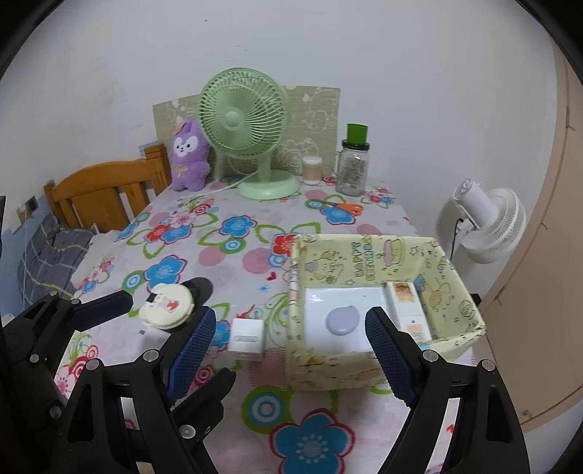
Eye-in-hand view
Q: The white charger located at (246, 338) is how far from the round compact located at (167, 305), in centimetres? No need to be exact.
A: Just about 12 centimetres.
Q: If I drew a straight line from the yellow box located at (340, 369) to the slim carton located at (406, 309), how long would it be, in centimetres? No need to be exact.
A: My estimate is 16 centimetres.
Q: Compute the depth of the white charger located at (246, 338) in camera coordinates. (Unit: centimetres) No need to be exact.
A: The camera is 24 centimetres from the white charger located at (246, 338).
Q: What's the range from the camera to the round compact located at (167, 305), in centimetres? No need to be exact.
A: 26 centimetres, roughly.
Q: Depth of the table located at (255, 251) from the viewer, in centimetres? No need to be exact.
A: Depth: 39 centimetres.
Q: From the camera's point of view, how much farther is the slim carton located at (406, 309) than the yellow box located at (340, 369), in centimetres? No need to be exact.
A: Around 11 centimetres deeper.
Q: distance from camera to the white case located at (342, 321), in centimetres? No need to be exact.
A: I'd estimate 26 centimetres.
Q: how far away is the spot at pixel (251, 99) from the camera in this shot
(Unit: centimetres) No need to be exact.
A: Close to 36 centimetres.
